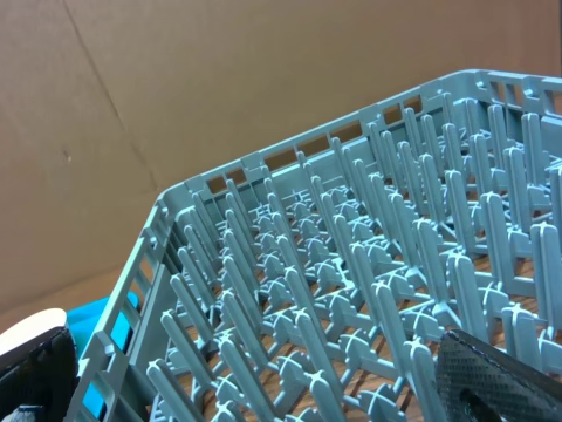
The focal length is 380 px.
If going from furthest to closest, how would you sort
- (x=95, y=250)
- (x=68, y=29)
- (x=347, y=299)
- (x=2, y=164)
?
(x=95, y=250), (x=2, y=164), (x=68, y=29), (x=347, y=299)

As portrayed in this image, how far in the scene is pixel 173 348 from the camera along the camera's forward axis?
38.5cm

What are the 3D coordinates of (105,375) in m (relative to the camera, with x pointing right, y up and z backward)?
(-0.131, -0.124, -0.276)

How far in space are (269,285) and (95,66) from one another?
0.39m

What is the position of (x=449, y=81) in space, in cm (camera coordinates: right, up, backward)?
(24.0, 18.6, -55.9)

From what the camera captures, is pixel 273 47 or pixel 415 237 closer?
pixel 415 237

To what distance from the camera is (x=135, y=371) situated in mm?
312

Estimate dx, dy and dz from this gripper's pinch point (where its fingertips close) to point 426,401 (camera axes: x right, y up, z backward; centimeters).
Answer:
(9.7, -8.4, -14.7)

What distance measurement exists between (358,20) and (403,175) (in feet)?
0.74

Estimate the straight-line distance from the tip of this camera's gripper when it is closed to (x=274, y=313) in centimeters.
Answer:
29.4

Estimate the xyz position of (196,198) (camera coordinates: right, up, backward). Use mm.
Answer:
(-132, 19, -582)

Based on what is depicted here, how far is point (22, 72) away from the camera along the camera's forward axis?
505 millimetres

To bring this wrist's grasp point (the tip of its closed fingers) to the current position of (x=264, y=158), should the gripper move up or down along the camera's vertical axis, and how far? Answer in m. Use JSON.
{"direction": "up", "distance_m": 0.114}

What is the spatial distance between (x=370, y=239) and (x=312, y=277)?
0.267 ft

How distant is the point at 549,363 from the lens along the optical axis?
0.24 m

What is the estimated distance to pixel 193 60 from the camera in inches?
20.86

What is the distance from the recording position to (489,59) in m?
0.58

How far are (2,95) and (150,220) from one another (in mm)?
291

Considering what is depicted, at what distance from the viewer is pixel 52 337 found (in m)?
0.08

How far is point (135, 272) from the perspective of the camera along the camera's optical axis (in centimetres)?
38.5

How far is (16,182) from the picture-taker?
56.8 centimetres

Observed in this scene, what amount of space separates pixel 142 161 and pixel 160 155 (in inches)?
1.23

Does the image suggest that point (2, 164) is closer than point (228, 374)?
No

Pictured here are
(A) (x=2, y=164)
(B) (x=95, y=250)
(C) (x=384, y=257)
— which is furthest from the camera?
(B) (x=95, y=250)

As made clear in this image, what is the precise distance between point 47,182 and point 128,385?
0.41 meters

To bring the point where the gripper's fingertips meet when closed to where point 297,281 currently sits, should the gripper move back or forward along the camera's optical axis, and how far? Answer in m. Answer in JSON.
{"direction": "forward", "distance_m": 0.241}
